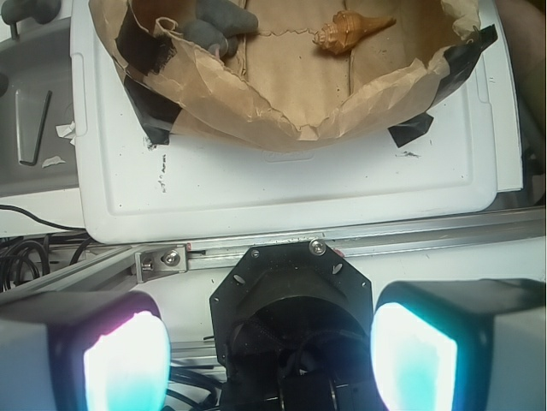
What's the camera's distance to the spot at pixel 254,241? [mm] 262 mm
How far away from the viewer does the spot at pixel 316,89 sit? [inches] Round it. 10 in
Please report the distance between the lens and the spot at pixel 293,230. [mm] 260 mm
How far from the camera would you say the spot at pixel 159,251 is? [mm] 258 mm
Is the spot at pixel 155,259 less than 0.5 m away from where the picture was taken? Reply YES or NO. YES
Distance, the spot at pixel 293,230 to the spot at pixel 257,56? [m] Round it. 0.17 m
